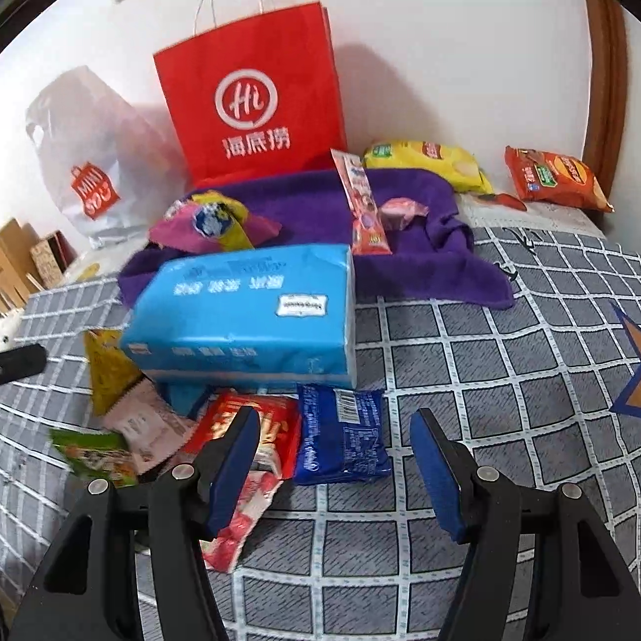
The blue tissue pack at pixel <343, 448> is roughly 0.04m across.
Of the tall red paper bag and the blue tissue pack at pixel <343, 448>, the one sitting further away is the tall red paper bag.
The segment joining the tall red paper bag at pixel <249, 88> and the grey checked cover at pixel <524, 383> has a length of 0.41m.
